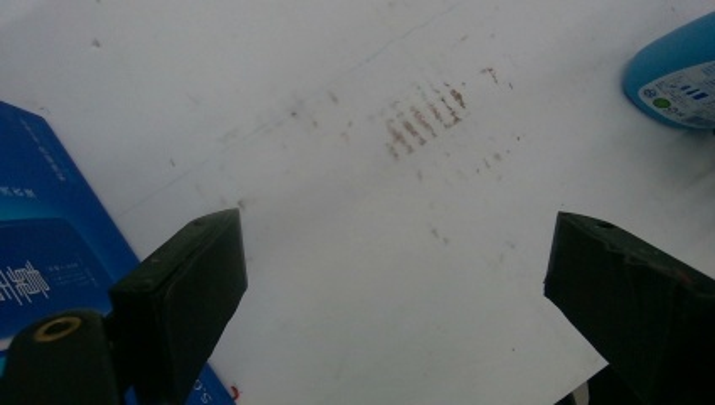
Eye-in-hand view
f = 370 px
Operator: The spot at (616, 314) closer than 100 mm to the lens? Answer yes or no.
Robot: Yes
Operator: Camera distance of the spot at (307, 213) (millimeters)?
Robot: That's 269 mm.
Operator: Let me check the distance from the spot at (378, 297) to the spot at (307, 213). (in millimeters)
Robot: ~82 mm
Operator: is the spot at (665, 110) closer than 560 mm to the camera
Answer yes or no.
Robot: Yes
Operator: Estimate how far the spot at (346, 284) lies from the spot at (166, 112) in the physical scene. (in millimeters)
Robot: Somewhere around 181 mm.
